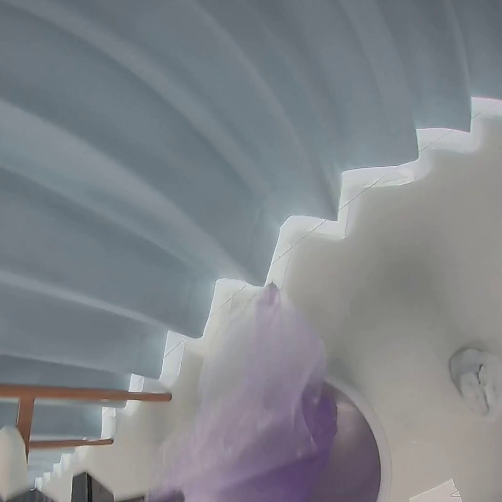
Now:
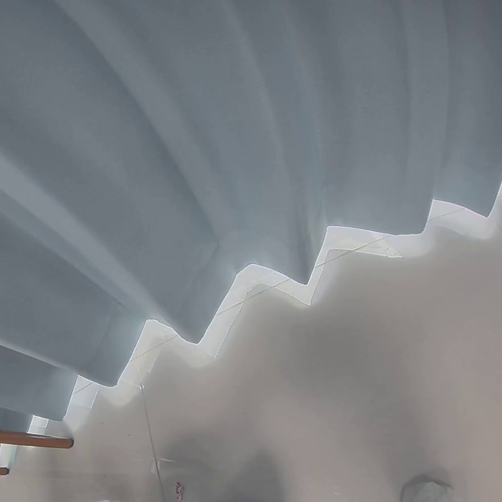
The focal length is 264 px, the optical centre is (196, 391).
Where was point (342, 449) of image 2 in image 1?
[394, 339]
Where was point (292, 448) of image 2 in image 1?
[355, 347]
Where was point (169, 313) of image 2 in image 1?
[236, 266]
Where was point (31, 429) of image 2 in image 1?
[137, 388]
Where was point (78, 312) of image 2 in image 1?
[166, 280]
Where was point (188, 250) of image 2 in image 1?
[241, 215]
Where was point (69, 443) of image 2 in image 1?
[168, 396]
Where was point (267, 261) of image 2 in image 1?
[302, 211]
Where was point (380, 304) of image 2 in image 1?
[399, 223]
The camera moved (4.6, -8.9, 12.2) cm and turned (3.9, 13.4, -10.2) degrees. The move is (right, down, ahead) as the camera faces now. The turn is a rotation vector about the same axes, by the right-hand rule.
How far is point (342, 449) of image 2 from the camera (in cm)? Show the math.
Same point in image 1: (394, 339)
Lens distortion: too large to triangulate
Depth by eye ~ 33.7 cm
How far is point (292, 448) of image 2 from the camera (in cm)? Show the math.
Same point in image 1: (355, 347)
Lens distortion: too large to triangulate
Depth by eye ~ 36.8 cm
